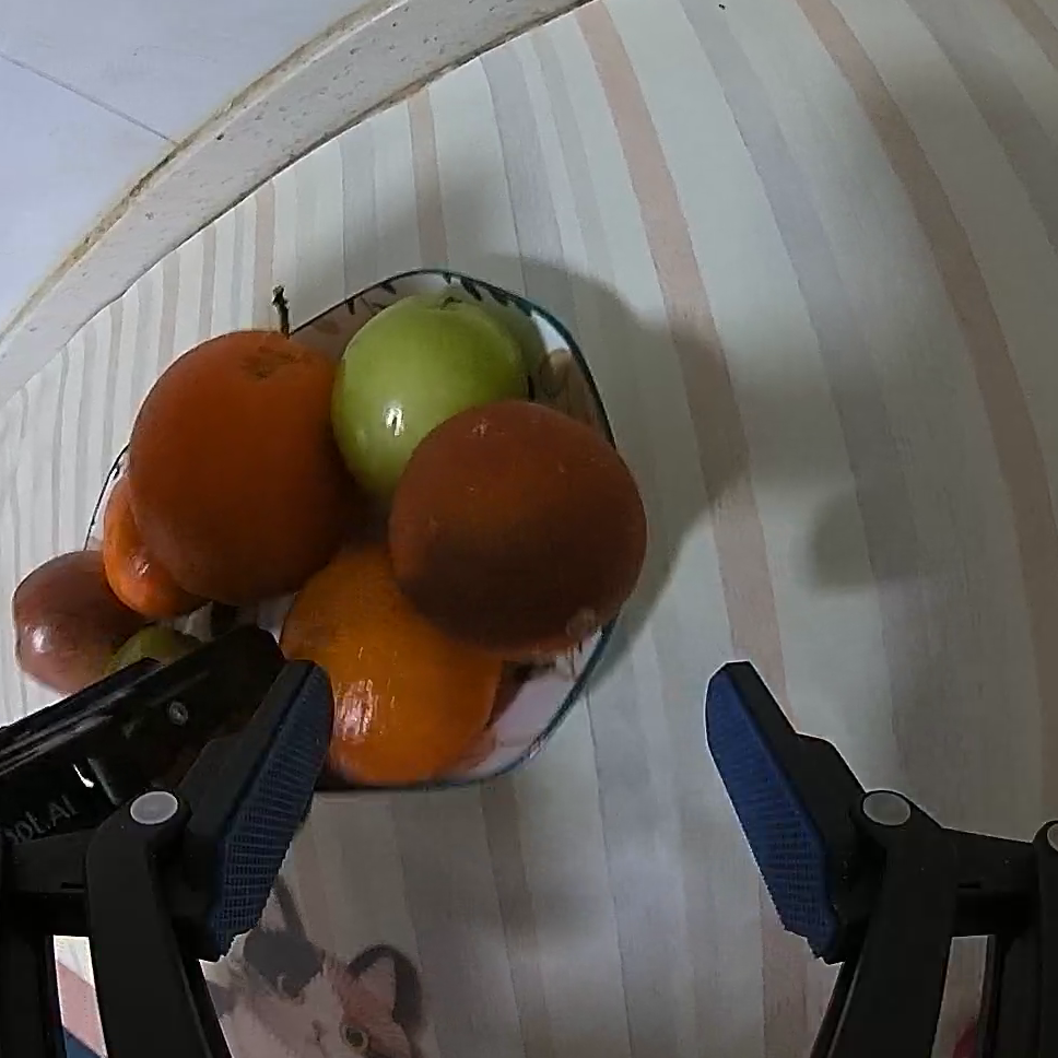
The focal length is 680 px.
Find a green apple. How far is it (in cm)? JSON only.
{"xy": [426, 359], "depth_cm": 16.0}
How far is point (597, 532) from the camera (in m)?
0.124
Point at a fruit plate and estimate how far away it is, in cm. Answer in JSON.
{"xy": [536, 694], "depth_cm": 17.4}
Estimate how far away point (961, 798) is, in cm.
13.4
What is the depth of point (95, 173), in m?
0.271
